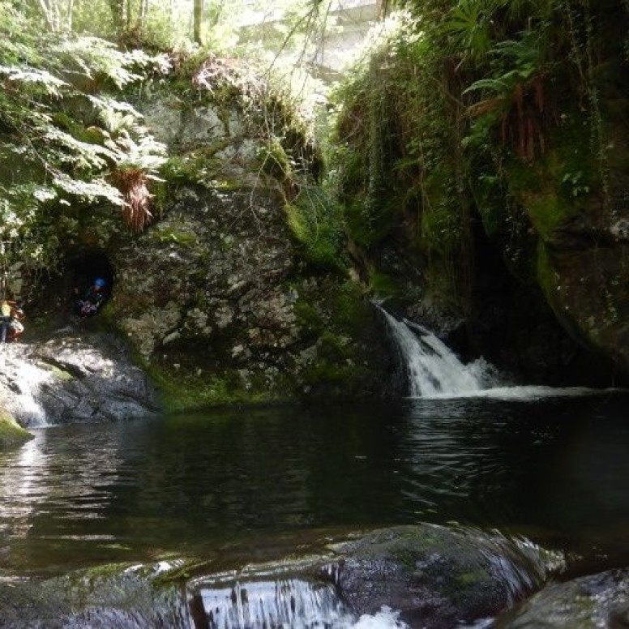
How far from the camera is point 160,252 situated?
460 inches

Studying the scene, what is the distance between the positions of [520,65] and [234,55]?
8258 millimetres

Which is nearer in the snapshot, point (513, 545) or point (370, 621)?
point (370, 621)

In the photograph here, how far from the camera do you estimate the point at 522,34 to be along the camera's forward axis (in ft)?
24.7

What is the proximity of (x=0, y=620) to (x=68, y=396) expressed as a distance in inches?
282

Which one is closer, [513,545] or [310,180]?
[513,545]

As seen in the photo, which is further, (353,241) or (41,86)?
(353,241)

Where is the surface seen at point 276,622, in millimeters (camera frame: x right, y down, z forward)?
(-188, 1538, 3018)

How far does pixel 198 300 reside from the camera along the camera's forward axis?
1160 centimetres

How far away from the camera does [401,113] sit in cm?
1173

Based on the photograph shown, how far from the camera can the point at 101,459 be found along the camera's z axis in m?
6.38

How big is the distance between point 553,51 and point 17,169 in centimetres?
864

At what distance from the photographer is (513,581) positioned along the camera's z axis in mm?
3322

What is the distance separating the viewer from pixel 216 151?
13094 mm

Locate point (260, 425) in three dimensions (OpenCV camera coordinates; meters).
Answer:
(-0.77, 1.58, 8.60)

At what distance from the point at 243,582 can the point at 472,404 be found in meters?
6.99

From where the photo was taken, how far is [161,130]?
43.0 ft

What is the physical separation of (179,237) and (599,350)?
25.9 feet

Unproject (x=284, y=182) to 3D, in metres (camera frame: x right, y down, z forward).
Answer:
(-0.66, -2.86, 13.12)

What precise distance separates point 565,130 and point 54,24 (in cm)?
1088

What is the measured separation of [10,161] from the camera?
1041 cm

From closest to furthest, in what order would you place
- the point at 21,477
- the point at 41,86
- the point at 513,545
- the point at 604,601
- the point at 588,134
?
the point at 604,601 < the point at 513,545 < the point at 21,477 < the point at 588,134 < the point at 41,86

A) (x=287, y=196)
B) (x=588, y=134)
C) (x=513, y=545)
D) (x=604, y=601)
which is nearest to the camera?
(x=604, y=601)
